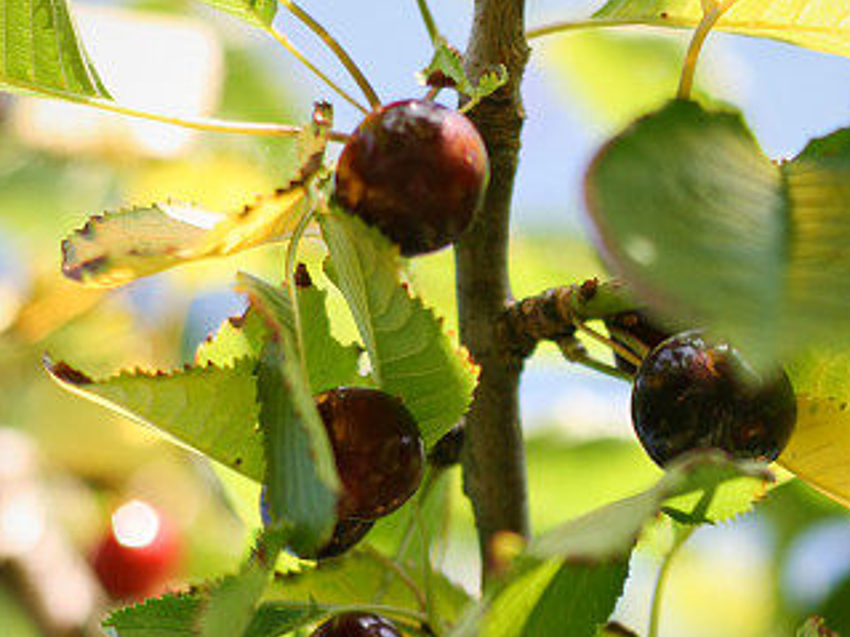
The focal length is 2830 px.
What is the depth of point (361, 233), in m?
0.31
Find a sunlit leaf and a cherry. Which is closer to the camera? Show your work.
Sunlit leaf: pixel (806, 225), depth ≈ 26.9 cm
Cherry: pixel (710, 403), depth ≈ 30.3 cm
Comparison: 26.9 < 30.3
Closer: sunlit leaf
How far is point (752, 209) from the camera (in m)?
0.27
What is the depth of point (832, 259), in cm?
26.3
